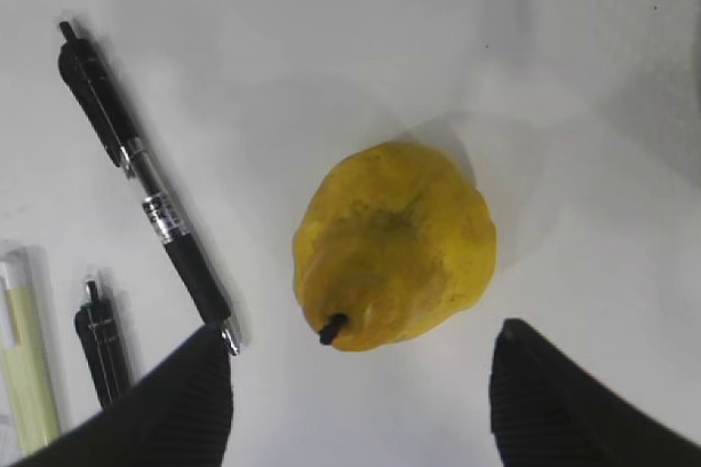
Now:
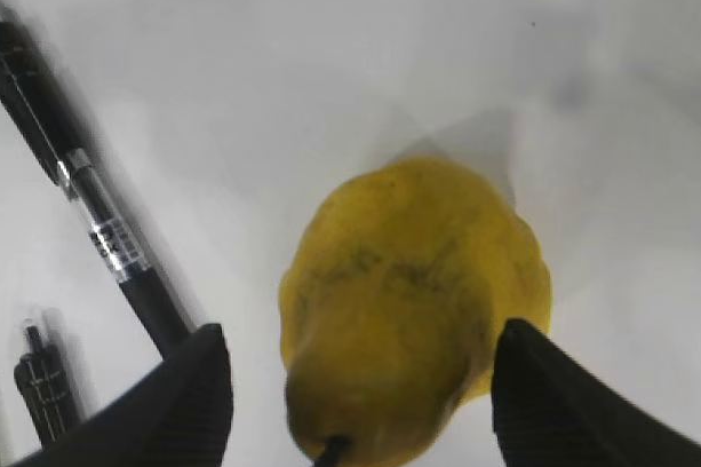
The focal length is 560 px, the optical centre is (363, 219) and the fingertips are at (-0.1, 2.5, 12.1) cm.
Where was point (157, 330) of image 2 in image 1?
[193, 284]
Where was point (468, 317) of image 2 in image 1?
[430, 244]
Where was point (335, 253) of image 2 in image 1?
[336, 205]
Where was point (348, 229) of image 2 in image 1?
[345, 189]
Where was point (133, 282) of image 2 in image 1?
[174, 243]
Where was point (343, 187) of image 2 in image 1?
[341, 163]
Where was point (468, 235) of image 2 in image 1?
[432, 189]
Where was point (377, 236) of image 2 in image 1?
[367, 191]
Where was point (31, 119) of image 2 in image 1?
[101, 114]
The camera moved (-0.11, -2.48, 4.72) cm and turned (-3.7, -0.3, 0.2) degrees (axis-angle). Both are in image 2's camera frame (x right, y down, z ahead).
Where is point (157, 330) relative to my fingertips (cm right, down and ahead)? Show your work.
Same point in image 1: (193, 284)
Lens distortion: small
Without the rotation = (193, 284) rotated by (3.7, 0.3, -0.2) degrees = (197, 248)
Shift in y = 248 - 330 = -82 px
Pixels from centre = 248 - 219 = 29 px
Depth = (focal length × move down - pixels from centre × move ahead) / shift = (560 × (-2.48) - 29 × 4.72) / (-82) = (-1388.8 - 136.88) / (-82) = -1525.68 / (-82) = 18.6 cm
Right of the camera = (x - centre x) × depth / focal length = (157 - 363) × 18.6 / 560 = -6.8 cm
Down from the camera = (y - centre y) × depth / focal length = (330 - 219) × 18.6 / 560 = 3.7 cm
From the fingertips = (right, down, depth) - fingertips = (-6.8, 3.7, 18.6) - (-0.1, 2.5, 12.1) = (-6.7, 1.2, 6.5) cm
Would closing now pinch that exact spot? no
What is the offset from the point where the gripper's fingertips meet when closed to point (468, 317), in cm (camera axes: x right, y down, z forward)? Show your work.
Same point in image 1: (430, 244)
Lens distortion: small
Without the rotation = (430, 244) rotated by (3.7, 0.3, -0.2) degrees = (433, 208)
Shift in y = 208 - 317 = -109 px
Pixels from centre = 208 - 219 = -11 px
Depth = (focal length × move down - pixels from centre × move ahead) / shift = (560 × (-2.48) - (-11) × 4.72) / (-109) = (-1388.8 - (-51.92)) / (-109) = -1336.88 / (-109) = 12.3 cm
Right of the camera = (x - centre x) × depth / focal length = (468 - 363) × 12.3 / 560 = 2.3 cm
Down from the camera = (y - centre y) × depth / focal length = (317 - 219) × 12.3 / 560 = 2.2 cm
From the fingertips = (right, down, depth) - fingertips = (2.3, 2.2, 12.3) - (-0.1, 2.5, 12.1) = (2.4, -0.3, 0.2) cm
Would closing now pinch that exact spot? maybe
